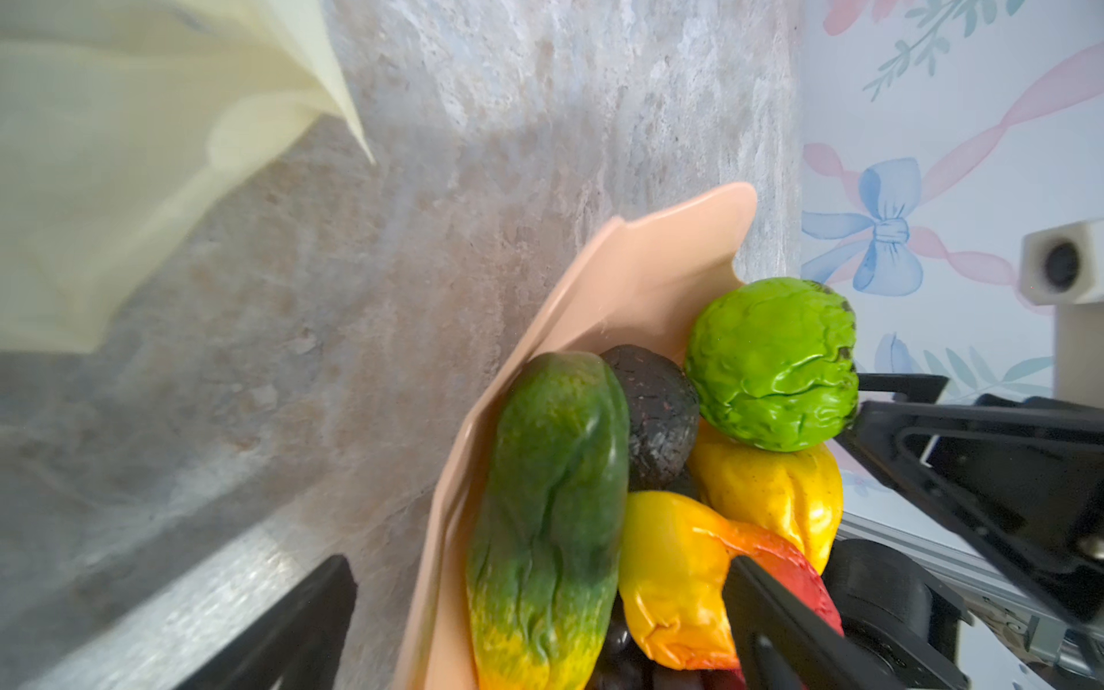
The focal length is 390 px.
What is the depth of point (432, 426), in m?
0.13
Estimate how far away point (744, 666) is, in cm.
8.5
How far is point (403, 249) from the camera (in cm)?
11.7
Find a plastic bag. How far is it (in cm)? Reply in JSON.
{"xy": [105, 149], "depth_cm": 6.9}
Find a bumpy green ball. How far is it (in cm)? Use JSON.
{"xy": [772, 375], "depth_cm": 13.7}
